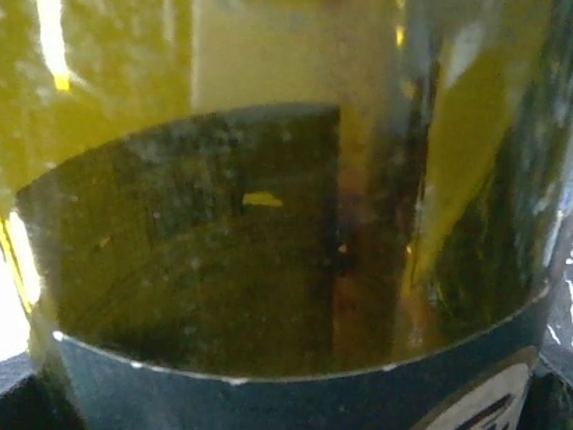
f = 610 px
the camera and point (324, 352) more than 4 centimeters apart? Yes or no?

Yes.

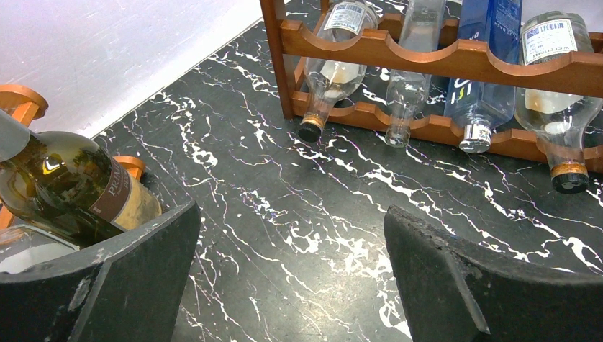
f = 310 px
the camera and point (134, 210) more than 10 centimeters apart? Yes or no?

Yes.

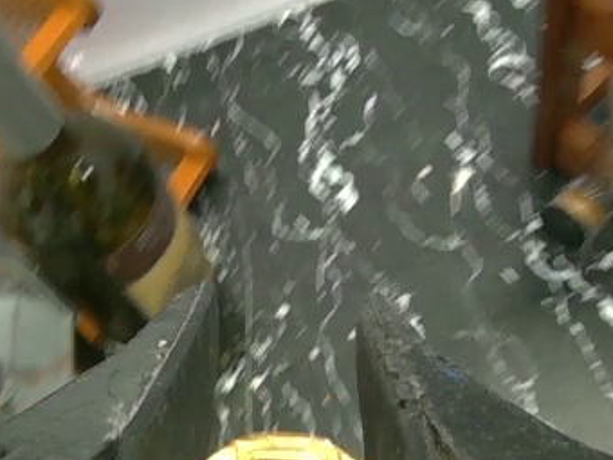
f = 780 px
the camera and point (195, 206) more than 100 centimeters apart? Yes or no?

No.

